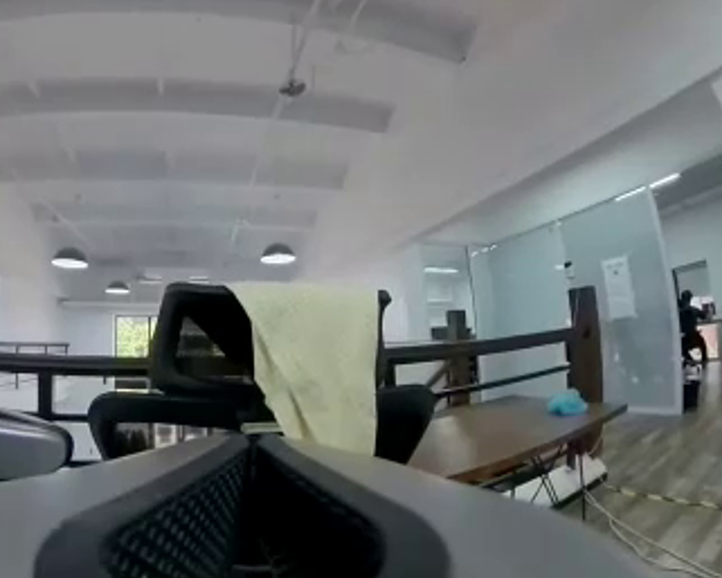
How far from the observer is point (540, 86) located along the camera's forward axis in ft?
7.760

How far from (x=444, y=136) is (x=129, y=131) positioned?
141.62 inches

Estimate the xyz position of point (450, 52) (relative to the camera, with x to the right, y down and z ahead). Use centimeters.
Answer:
(97.1, -220.4, 292.1)

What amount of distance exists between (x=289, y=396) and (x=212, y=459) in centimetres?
22.1

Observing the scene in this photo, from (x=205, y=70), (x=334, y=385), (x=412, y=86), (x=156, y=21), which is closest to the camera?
(x=334, y=385)

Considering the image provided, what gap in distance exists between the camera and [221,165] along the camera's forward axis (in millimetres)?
4203

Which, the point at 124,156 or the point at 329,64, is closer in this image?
the point at 329,64

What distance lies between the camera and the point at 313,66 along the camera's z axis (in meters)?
2.942

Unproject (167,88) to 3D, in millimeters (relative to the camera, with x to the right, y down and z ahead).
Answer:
(-1884, -2102, 2764)

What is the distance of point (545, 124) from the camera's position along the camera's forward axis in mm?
2421

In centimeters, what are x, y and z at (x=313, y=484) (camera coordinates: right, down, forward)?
(-1.0, 5.0, 8.1)

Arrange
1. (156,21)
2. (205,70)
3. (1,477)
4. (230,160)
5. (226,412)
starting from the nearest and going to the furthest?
1. (1,477)
2. (226,412)
3. (156,21)
4. (205,70)
5. (230,160)

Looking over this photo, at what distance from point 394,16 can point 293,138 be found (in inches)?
76.90

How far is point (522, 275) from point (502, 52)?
2.895 m

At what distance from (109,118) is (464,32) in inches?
150.11

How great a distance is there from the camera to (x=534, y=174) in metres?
2.628

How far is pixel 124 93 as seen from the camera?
8.634ft

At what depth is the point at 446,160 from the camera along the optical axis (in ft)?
11.449

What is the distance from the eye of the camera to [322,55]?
9.232 feet

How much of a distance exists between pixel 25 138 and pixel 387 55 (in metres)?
4.362

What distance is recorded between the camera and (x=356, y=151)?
4.551 metres

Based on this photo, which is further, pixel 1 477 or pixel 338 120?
pixel 338 120

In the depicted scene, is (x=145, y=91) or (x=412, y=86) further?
(x=412, y=86)
